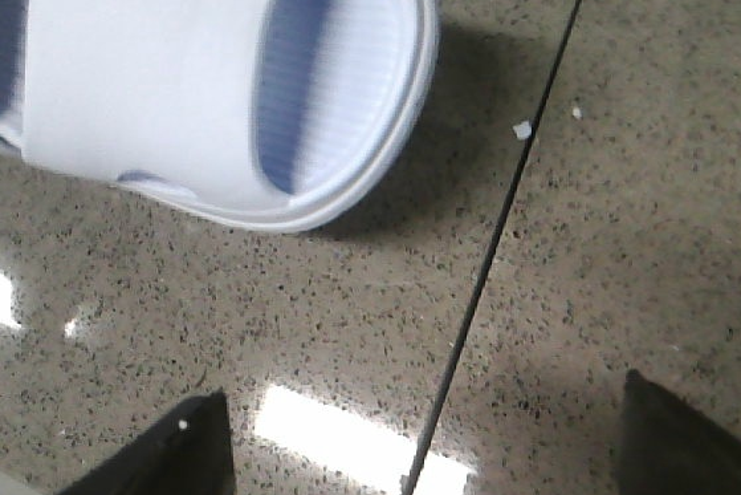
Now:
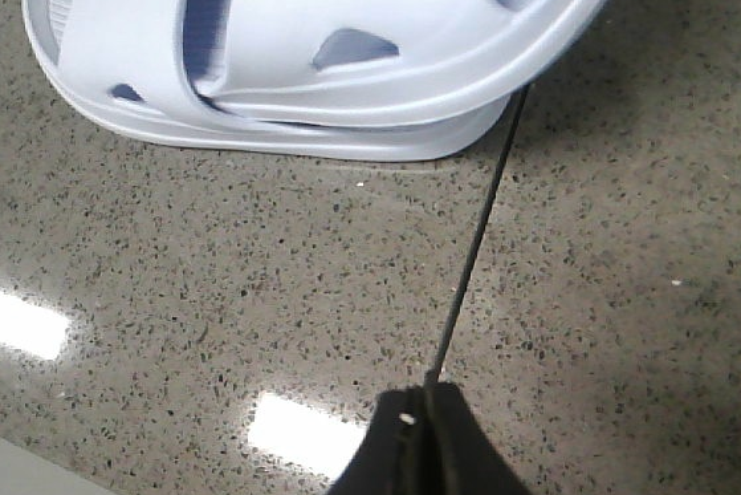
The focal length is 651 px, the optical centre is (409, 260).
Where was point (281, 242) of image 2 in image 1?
[281, 288]
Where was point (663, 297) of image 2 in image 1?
[658, 362]
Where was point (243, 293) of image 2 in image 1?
[242, 339]
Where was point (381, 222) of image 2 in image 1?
[380, 272]
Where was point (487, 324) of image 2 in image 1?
[483, 380]
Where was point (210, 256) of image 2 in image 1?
[210, 300]
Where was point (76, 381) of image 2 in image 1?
[76, 420]
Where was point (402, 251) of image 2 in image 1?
[401, 303]
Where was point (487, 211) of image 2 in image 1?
[487, 266]
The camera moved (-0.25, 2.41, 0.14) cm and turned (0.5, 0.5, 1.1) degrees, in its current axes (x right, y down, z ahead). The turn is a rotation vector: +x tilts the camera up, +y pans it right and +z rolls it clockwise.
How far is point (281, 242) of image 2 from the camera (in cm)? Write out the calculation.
In image 1: (281, 288)
Lens distortion: small
Without the rotation = (281, 288) rotated by (-0.5, -0.5, -1.1) degrees = (276, 296)
Shift in y = 296 − 242 = 54 px
Pixels from centre = 296 − 260 = 36 px
Depth = (focal length × move down − pixels from centre × move ahead) / shift = (651 × 2.41 − 36 × 0.14) / 54 = (1568.91 − 5.04) / 54 = 1563.87 / 54 = 29.0 cm
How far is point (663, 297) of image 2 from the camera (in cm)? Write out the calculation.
In image 1: (658, 362)
Lens distortion: small
Without the rotation = (658, 362) rotated by (-0.5, -0.5, -1.1) degrees = (654, 363)
Shift in y = 363 − 297 = 66 px
Pixels from centre = 363 − 260 = 103 px
Depth = (focal length × move down − pixels from centre × move ahead) / shift = (651 × 2.41 − 103 × 0.14) / 66 = (1568.91 − 14.42) / 66 = 1554.49 / 66 = 23.6 cm
